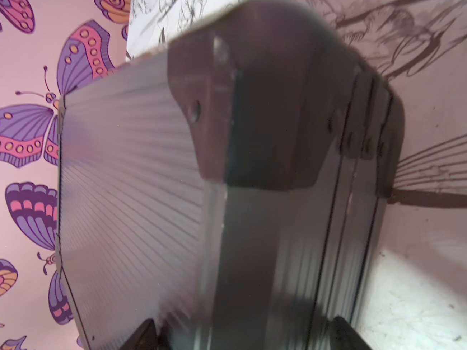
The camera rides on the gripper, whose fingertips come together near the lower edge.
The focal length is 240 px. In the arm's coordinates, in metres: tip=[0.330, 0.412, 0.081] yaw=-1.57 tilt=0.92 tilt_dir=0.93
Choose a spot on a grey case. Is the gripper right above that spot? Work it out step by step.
Grey case: pixel (231, 148)
Going straight down, the gripper lands at: (245, 333)
Error right in the image ~ 0.025 m (measured in the arm's xy plane; from this camera angle, the point appears left of the landing spot)
Error up in the image ~ 0.060 m
Image right, in the arm's axes = (cos(yaw), sin(yaw)) = (cos(-1.57), sin(-1.57)) = (0.001, -1.000)
Image up, in the arm's axes = (-sin(yaw), cos(yaw)) = (1.000, 0.001)
Move = error right * image right + error up * image up = 0.025 * (0.001, -1.000) + 0.060 * (1.000, 0.001) = (0.060, -0.025) m
Target = tip + move = (0.330, 0.412) + (0.060, -0.025) = (0.390, 0.387) m
Length of the move = sqrt(0.060**2 + (-0.025)**2) = 0.065 m
Lined up (within 0.02 m)? 0.065 >= 0.02, so no
